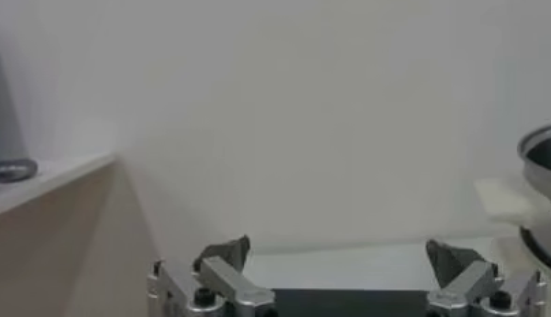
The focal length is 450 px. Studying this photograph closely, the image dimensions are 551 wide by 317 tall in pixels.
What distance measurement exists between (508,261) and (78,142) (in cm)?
71.9

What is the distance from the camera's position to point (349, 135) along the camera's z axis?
0.70 meters

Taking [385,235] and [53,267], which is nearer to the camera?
[385,235]

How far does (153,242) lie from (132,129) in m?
0.20

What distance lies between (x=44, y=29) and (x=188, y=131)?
30.5cm

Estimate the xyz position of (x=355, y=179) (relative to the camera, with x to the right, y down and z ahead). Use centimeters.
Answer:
(12.8, 3.3, 71.1)

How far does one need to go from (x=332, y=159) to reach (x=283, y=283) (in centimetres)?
20.3

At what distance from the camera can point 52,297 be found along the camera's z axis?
918 mm

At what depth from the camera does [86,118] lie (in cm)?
81.0

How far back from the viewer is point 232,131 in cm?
74.6

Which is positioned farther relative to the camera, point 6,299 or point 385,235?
point 6,299

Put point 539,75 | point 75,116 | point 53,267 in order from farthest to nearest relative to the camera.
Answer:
point 53,267
point 75,116
point 539,75

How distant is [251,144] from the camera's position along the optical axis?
2.434 feet

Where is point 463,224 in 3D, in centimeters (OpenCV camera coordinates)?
(29.5, 10.4, 68.3)

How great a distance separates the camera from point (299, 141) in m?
0.72

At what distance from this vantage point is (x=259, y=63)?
2.327ft

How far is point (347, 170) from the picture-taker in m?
0.71

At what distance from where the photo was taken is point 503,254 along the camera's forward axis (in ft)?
1.22

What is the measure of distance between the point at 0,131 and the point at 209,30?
17.41 inches

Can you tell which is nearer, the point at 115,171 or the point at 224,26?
the point at 224,26

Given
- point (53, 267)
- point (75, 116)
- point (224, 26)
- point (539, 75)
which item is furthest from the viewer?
point (53, 267)

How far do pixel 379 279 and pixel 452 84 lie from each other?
0.30 metres

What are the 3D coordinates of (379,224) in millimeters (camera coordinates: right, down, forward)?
(169, 106, 717)
